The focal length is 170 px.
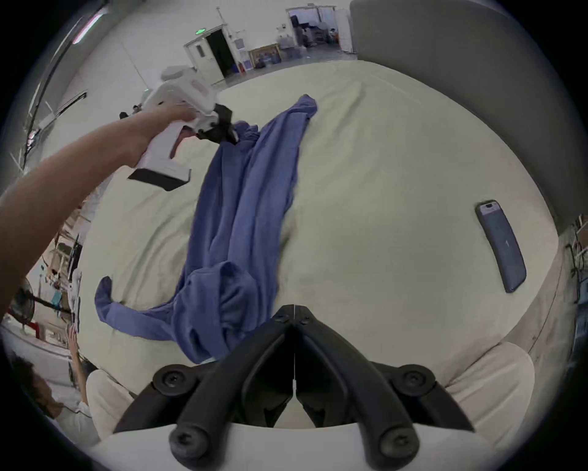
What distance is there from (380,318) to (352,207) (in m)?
0.143

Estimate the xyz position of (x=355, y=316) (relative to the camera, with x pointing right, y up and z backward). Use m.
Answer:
(0.066, -0.087, -0.166)

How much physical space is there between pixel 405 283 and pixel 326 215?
5.15 inches

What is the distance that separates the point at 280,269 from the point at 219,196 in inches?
6.98

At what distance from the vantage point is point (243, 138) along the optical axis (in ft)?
1.132

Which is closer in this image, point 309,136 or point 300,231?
point 300,231

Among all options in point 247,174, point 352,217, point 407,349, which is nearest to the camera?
point 407,349

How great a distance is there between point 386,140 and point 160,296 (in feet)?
1.635

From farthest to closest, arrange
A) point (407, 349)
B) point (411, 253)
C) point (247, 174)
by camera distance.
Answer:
point (247, 174), point (411, 253), point (407, 349)

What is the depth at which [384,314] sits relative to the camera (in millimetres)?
160

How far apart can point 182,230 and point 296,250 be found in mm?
218

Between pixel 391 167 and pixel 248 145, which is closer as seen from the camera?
pixel 391 167

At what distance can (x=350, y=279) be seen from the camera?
18.5 centimetres

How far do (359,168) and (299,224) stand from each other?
0.136m

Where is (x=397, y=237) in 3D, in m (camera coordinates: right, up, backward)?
(0.129, -0.002, -0.192)

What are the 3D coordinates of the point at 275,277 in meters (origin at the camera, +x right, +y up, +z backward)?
(-0.023, -0.052, -0.213)

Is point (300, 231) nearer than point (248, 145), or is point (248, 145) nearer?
point (300, 231)

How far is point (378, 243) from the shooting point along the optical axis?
19.5 cm

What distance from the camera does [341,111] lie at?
1.138ft

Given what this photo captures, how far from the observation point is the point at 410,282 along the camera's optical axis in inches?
6.57

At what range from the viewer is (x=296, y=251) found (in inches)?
8.58

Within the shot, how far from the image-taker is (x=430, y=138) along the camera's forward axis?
25.6 cm

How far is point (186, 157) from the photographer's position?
418 mm
